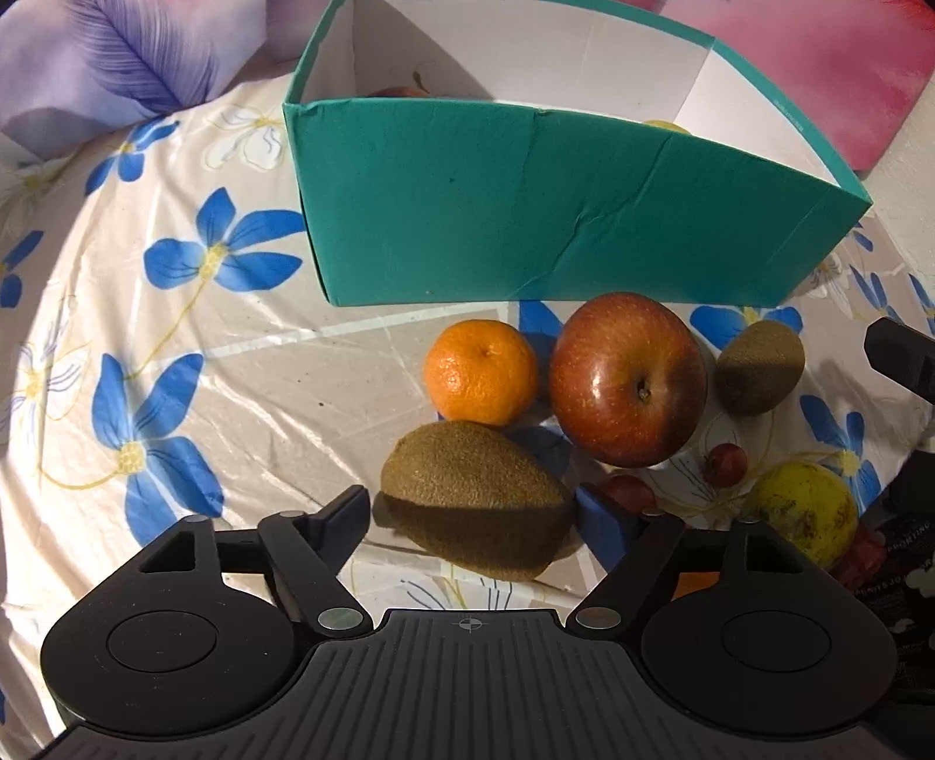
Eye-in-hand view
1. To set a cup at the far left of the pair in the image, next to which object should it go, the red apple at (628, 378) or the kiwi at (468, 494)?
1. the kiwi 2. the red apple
1. the kiwi
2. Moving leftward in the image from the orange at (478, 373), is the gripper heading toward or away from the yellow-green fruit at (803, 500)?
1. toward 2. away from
2. away from
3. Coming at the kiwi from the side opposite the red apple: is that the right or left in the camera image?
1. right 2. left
2. left
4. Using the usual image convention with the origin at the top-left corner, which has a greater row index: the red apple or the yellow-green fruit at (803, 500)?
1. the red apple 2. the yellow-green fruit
2. the yellow-green fruit
